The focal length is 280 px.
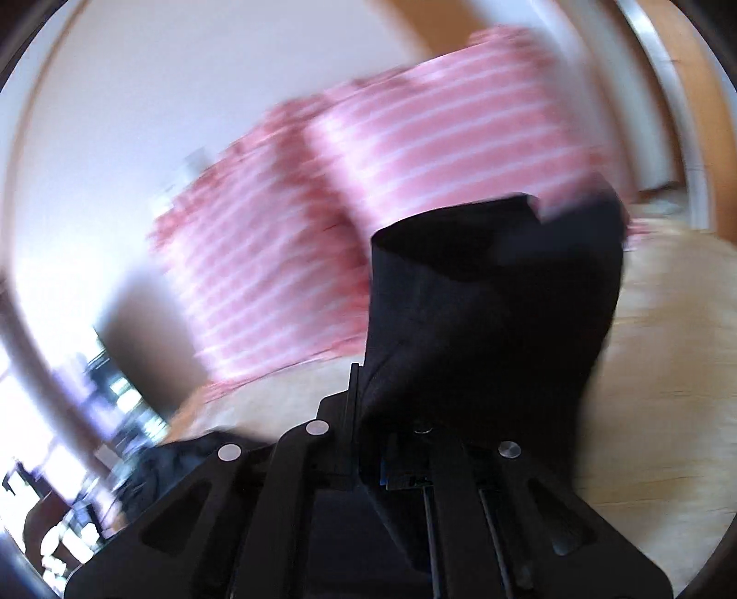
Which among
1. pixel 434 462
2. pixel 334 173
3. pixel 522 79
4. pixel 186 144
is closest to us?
pixel 434 462

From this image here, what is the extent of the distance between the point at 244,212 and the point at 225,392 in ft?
1.333

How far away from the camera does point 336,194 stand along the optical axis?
47.0cm

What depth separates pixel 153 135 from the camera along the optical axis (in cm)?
49.2

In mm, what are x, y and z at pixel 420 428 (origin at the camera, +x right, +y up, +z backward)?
(16, -40, -82)

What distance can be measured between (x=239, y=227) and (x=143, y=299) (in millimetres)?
579

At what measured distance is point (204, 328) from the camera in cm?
56.4

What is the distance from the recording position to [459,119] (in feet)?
0.996

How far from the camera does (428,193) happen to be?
1.141 feet

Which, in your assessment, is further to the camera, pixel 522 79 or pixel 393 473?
pixel 522 79

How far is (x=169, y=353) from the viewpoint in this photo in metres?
0.816

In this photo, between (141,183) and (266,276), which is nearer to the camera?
(266,276)

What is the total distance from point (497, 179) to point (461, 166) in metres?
0.049

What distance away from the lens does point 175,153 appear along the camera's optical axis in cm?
51.4

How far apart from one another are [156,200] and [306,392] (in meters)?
0.640

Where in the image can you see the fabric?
[493, 300]

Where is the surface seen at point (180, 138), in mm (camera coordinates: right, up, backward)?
(-458, 393, -497)

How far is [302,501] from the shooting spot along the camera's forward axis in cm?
5.1
